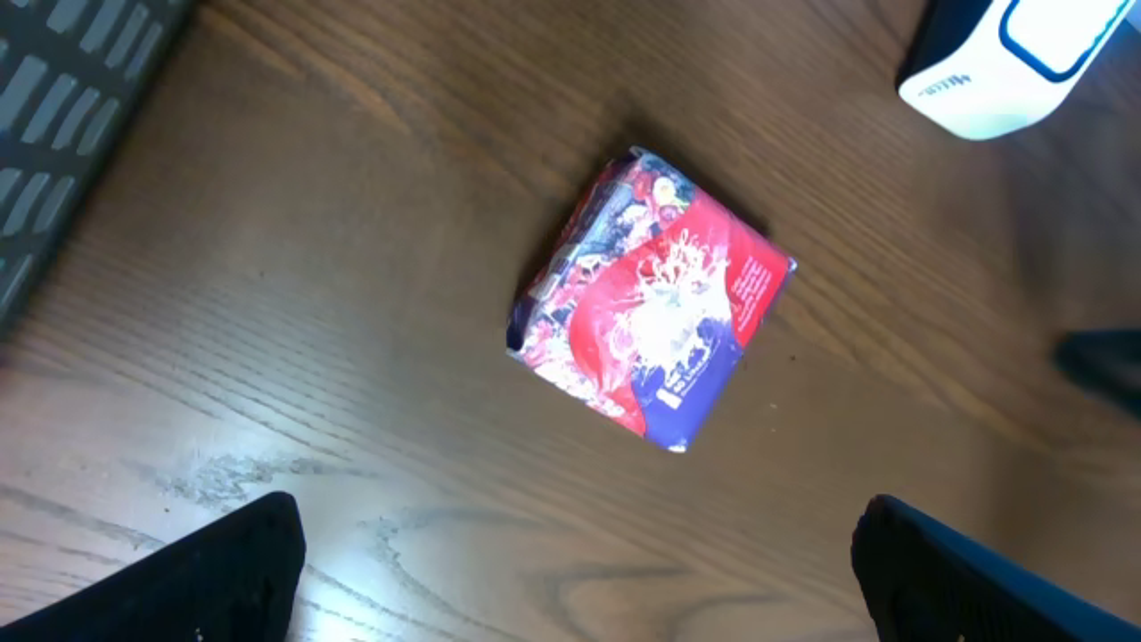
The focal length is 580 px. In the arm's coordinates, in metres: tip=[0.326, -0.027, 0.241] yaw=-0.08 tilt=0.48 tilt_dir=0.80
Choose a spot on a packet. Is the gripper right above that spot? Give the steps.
Packet: pixel (651, 293)
Where the gripper would land: (433, 343)
Error right in the image ≈ 0.105 m
Error up in the image ≈ 0.031 m
Image right, in the arm's axes = (cos(yaw), sin(yaw)) = (cos(-0.08), sin(-0.08)) = (0.997, -0.080)
Image up, in the arm's axes = (-sin(yaw), cos(yaw)) = (0.080, 0.997)
Move = error right × image right + error up × image up = 0.105 × (0.997, -0.080) + 0.031 × (0.080, 0.997) = (0.107, 0.023) m
New position = tip + move = (0.326, -0.027) + (0.107, 0.023) = (0.433, -0.004) m
Length of the move = √(0.107² + 0.023²) = 0.109 m
Lined up (within 0.02 m)? 0.109 ≥ 0.02, so no
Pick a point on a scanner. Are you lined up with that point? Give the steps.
Scanner: pixel (1008, 65)
Where the gripper would land: (433, 343)
Error right in the image ≈ 0.346 m
Error up in the image ≈ 0.174 m
Image right, in the arm's axes = (cos(yaw), sin(yaw)) = (cos(-0.08), sin(-0.08)) = (0.997, -0.080)
Image up, in the arm's axes = (-sin(yaw), cos(yaw)) = (0.080, 0.997)
Move = error right × image right + error up × image up = 0.346 × (0.997, -0.080) + 0.174 × (0.080, 0.997) = (0.359, 0.146) m
New position = tip + move = (0.326, -0.027) + (0.359, 0.146) = (0.685, 0.119) m
Length of the move = √(0.359² + 0.146²) = 0.388 m
Lined up (within 0.02 m)? 0.388 ≥ 0.02, so no
